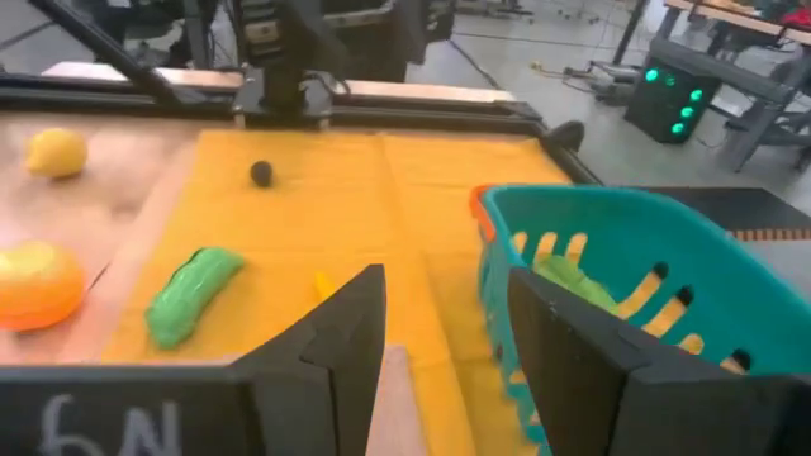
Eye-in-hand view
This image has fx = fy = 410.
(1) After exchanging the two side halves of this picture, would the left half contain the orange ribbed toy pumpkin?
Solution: no
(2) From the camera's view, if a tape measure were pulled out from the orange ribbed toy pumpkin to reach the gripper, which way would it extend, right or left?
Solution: right
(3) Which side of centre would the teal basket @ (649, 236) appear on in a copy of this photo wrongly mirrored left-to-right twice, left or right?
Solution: right
